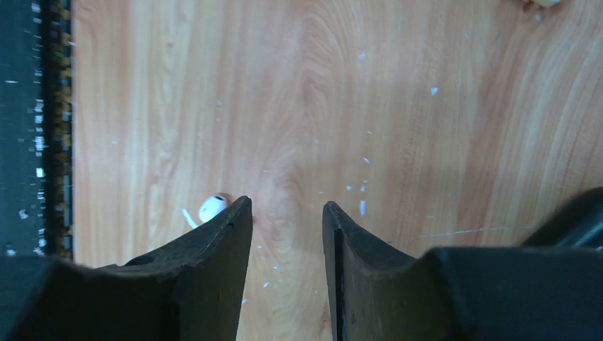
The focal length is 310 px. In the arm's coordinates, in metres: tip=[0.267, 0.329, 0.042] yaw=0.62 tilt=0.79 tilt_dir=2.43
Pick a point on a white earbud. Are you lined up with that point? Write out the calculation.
White earbud: at (216, 200)
Going straight down, the gripper lands at: (300, 194)
Error right in the picture ≈ -0.051 m
Error up in the picture ≈ -0.005 m
Picture right, in the arm's axes = (cos(yaw), sin(yaw)) = (cos(0.62), sin(0.62)) = (0.814, 0.581)
Picture up, in the arm's axes = (-sin(yaw), cos(yaw)) = (-0.581, 0.814)
Move = error right × picture right + error up × picture up = -0.051 × (0.814, 0.581) + (-0.005) × (-0.581, 0.814) = (-0.039, -0.034) m
Target = tip + move = (0.267, 0.329) + (-0.039, -0.034) = (0.228, 0.295) m
Distance to move = √((-0.039)² + (-0.034)²) = 0.052 m
Lined up (within 0.02 m)? 0.052 ≥ 0.02, so no
